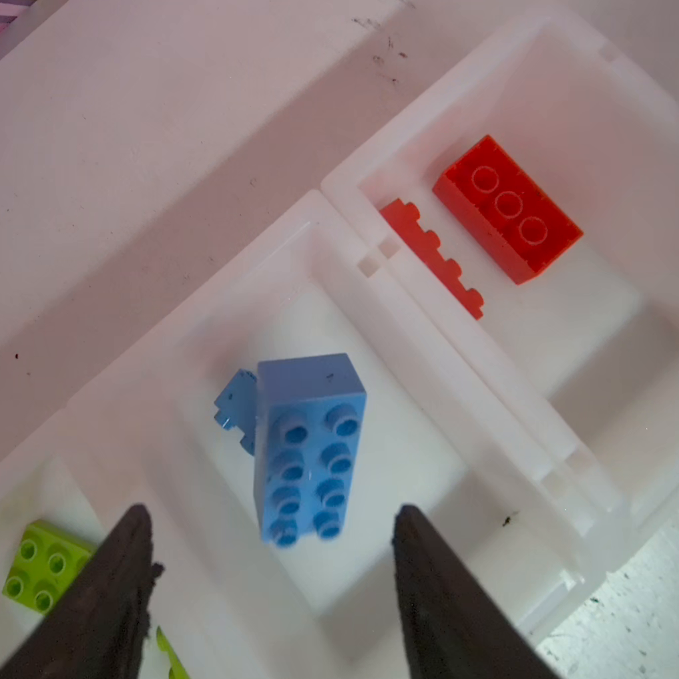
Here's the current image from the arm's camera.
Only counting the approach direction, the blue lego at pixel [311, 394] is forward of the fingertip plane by 0.062 meters.
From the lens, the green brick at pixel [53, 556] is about 0.214 meters away.
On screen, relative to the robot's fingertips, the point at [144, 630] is lower.
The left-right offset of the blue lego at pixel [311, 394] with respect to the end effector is 0.015 meters right.
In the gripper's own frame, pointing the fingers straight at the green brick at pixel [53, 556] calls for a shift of 0.103 meters left and 0.119 meters down.
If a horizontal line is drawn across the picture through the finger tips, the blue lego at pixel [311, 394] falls above it.
